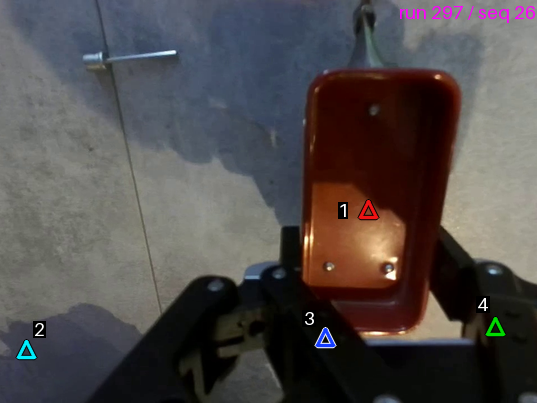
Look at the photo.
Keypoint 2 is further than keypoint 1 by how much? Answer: 9.7 cm
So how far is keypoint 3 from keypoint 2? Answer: 22.8 cm
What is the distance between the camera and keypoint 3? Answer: 8.9 cm
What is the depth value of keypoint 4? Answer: 8.9 cm
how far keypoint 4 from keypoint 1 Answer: 6.7 cm
